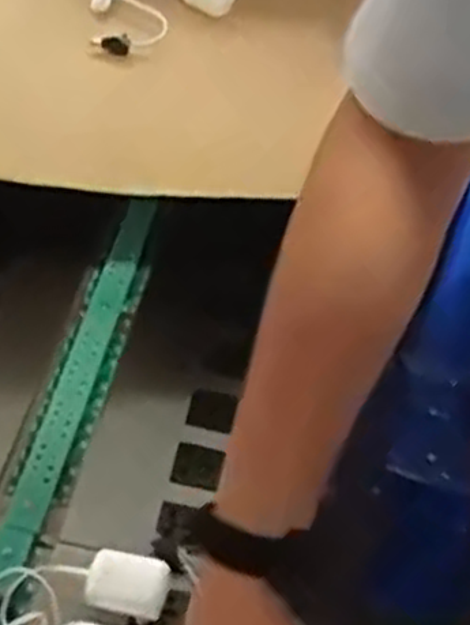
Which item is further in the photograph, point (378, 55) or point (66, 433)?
point (66, 433)

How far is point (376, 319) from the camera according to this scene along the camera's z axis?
0.521 metres

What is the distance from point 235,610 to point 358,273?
0.615 feet

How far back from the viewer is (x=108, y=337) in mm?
924

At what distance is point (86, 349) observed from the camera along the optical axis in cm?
90.6

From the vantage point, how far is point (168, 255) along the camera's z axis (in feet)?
3.361

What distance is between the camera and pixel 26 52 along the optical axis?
3.483ft

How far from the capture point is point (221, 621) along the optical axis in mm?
501

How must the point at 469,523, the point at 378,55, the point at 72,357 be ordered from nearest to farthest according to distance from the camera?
the point at 378,55
the point at 72,357
the point at 469,523

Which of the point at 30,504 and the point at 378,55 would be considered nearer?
the point at 378,55

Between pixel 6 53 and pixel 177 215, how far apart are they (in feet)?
0.862

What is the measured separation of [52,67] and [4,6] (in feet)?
0.284

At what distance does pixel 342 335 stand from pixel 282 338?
3.2 centimetres

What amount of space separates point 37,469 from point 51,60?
0.500m

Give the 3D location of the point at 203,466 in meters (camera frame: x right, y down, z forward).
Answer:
(-0.027, 0.133, 0.836)

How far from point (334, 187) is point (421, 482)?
71.3cm

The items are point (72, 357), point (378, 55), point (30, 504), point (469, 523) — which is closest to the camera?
point (378, 55)

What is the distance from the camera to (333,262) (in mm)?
516

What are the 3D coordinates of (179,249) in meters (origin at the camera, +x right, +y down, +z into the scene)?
(-0.060, -0.067, 1.029)

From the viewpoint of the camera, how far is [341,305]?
519 millimetres

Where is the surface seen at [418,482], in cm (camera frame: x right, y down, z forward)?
(21.5, 19.9, 114.6)

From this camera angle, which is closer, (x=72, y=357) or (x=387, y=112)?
(x=387, y=112)

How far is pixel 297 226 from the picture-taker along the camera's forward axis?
1.695ft
